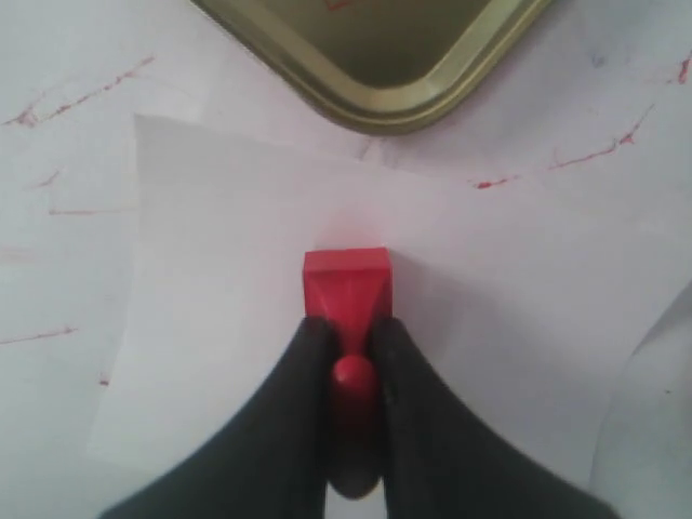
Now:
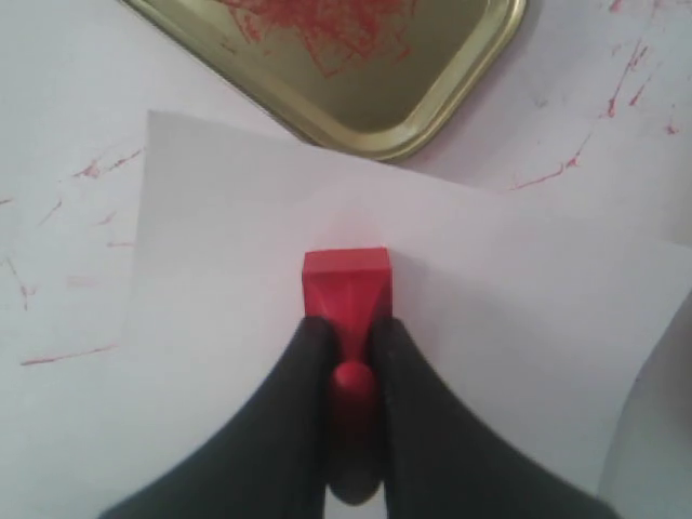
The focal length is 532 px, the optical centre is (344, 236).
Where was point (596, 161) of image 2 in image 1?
[656, 138]
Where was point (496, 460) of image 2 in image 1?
on the gripper
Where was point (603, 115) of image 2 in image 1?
[673, 80]
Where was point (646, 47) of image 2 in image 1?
out of view
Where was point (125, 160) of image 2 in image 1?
[70, 106]
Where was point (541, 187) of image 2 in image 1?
[586, 166]
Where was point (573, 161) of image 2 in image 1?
[629, 136]
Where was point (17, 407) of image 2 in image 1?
out of view
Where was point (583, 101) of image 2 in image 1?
[650, 61]
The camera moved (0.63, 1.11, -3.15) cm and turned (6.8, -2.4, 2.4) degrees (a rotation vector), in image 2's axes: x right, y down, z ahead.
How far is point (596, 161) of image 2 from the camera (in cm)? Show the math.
Same point in image 1: (656, 138)
Lens distortion: small
Without the rotation = (656, 138) rotated by (-6.8, 2.4, -2.4) degrees = (678, 187)
Parallax in x = 678 − 596 = 82 px
Pixels from centre = 678 − 344 = 334 px
Depth = (focal length × move right − pixels from centre × move ahead) / parallax = (532 × 0.63 − 334 × (-3.15)) / 82 = (335.16 − (-1052.1)) / 82 = 1387.26 / 82 = 16.9 cm
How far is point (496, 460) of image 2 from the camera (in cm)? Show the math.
Same point in image 1: it moves with the camera, so can't triangulate
Depth by eye ≈ 6.8 cm
